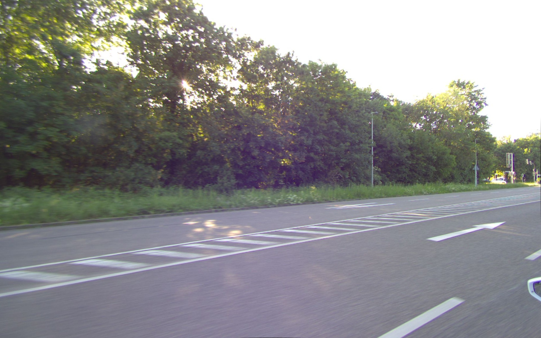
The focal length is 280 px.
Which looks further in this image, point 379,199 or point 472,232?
point 379,199

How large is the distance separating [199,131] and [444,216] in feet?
59.1

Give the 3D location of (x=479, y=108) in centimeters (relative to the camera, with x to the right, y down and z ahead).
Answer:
(4150, -1218, 5571)

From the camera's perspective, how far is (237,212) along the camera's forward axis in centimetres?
1196

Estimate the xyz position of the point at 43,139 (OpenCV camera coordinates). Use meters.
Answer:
(-11.75, -1.56, 14.25)

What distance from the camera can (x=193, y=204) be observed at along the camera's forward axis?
44.2ft

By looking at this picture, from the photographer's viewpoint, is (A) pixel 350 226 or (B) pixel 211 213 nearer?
(A) pixel 350 226

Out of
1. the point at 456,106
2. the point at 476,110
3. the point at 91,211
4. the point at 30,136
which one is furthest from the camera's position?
the point at 476,110

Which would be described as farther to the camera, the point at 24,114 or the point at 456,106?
the point at 456,106

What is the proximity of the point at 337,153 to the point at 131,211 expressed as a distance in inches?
841

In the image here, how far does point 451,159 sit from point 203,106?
38.3 m

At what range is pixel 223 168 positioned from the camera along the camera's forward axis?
2104 cm

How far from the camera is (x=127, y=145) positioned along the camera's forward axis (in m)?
19.0

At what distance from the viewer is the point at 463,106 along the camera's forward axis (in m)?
53.1

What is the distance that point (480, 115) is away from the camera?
53.1 metres

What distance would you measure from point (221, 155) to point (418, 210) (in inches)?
691

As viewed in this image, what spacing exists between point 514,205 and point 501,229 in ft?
25.7

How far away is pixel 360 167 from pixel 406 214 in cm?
2294

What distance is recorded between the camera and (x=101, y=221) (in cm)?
998

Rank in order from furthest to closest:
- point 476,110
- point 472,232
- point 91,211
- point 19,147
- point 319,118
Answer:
1. point 476,110
2. point 319,118
3. point 19,147
4. point 91,211
5. point 472,232

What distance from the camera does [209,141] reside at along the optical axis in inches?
816

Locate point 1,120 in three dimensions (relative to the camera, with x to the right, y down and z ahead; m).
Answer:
(-13.66, -2.45, 13.98)

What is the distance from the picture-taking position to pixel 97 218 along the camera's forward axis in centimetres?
1045
